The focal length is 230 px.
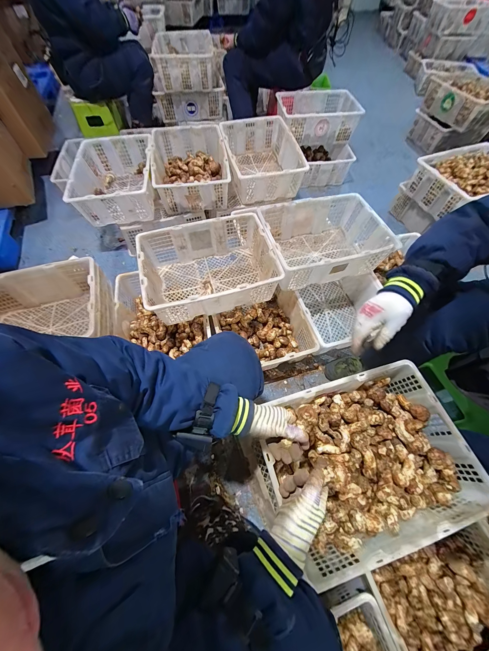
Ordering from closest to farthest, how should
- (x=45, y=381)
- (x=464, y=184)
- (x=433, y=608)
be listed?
1. (x=45, y=381)
2. (x=433, y=608)
3. (x=464, y=184)

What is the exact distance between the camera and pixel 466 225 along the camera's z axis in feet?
1.383

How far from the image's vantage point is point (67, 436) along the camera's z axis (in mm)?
206

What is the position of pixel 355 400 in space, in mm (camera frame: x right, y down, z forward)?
(316, 215, 645)

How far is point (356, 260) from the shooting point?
0.878 m

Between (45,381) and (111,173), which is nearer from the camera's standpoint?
(45,381)

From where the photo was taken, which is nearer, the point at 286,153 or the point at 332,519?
the point at 332,519

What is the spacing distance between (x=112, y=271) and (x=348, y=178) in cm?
171.4

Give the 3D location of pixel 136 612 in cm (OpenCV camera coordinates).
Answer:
(-9.5, 25.4, 20.0)

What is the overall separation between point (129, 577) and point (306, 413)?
1.117 ft

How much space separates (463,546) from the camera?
0.620 metres

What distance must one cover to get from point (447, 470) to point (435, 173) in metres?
1.315

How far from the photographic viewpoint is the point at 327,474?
0.413 meters

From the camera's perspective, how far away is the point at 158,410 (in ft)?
1.266

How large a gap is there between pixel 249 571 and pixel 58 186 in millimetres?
1941

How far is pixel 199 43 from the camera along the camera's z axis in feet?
5.427

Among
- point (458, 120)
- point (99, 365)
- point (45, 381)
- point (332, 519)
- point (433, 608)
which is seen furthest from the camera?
point (458, 120)

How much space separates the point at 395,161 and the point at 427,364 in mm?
1604

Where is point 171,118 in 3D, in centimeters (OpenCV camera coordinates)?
(-53.6, -152.8, 166.8)

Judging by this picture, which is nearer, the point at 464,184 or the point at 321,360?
the point at 321,360

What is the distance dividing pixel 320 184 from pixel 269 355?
1.324 metres

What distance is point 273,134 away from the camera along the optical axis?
1.390 meters

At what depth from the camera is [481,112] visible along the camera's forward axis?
1513mm
